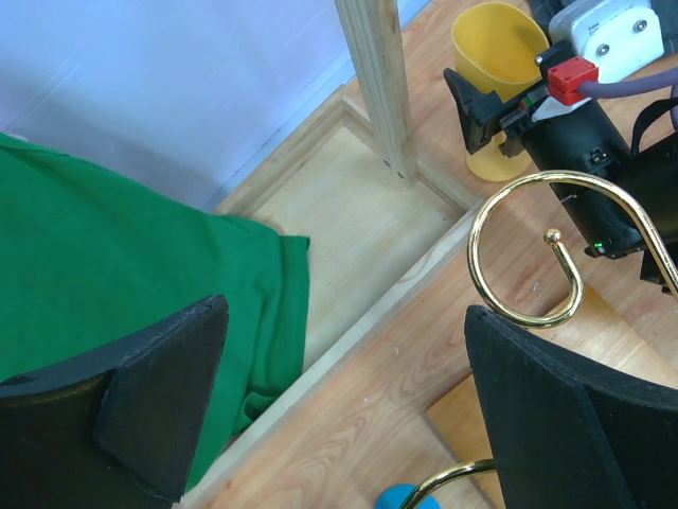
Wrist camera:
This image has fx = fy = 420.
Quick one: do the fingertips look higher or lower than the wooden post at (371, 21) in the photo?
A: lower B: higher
A

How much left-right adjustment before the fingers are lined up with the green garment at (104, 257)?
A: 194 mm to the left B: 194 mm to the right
A

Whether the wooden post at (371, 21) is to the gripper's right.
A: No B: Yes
B

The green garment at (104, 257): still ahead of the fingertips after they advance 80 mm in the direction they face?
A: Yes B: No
A

